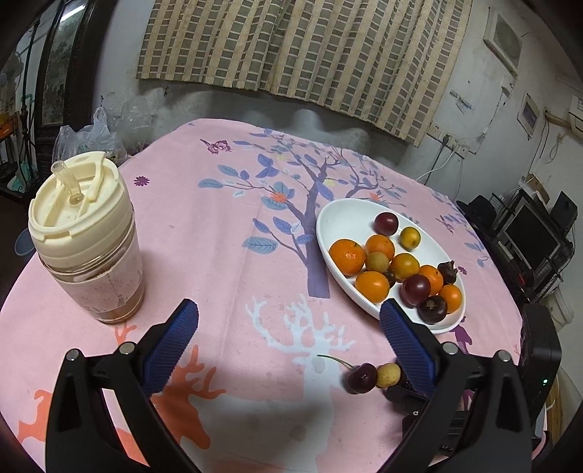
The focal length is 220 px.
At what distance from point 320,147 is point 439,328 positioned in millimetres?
541

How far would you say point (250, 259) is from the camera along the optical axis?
24.3 centimetres

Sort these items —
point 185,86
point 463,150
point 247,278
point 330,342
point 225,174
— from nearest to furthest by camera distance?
point 330,342
point 247,278
point 225,174
point 185,86
point 463,150

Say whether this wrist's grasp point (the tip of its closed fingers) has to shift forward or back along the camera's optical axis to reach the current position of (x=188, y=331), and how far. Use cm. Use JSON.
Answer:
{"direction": "back", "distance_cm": 3.6}

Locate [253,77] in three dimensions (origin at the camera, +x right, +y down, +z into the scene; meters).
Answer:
(-0.133, -0.608, 0.674)

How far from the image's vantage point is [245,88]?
2.305 ft

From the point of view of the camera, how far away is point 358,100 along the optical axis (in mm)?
829

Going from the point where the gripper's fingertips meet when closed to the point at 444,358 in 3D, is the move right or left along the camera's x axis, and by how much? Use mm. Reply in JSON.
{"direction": "right", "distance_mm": 56}

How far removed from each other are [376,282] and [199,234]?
0.666 ft

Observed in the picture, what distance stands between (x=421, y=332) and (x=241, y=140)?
1.656 feet

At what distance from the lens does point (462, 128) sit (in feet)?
2.866

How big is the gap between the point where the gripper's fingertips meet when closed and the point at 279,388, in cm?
8.9

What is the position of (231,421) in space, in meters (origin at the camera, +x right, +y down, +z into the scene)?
(-0.042, 0.133, 0.121)

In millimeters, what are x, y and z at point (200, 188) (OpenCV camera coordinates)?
(-129, -76, 308)

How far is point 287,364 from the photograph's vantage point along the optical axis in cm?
17.1

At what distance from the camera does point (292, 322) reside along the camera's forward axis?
20.2 centimetres

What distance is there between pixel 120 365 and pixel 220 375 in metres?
0.114

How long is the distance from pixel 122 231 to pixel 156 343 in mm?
81

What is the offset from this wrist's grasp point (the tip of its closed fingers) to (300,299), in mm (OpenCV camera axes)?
(12, 27, 95)

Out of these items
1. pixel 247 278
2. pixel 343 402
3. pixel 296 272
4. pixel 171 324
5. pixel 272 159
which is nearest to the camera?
pixel 171 324

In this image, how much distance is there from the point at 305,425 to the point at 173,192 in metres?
0.316

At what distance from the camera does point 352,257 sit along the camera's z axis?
24.0cm

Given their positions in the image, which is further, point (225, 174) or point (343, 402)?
point (225, 174)

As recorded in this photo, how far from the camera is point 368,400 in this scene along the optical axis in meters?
0.159

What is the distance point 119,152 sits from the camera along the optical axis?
716mm

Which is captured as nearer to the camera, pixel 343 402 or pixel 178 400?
pixel 178 400

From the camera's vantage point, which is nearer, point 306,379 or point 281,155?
point 306,379
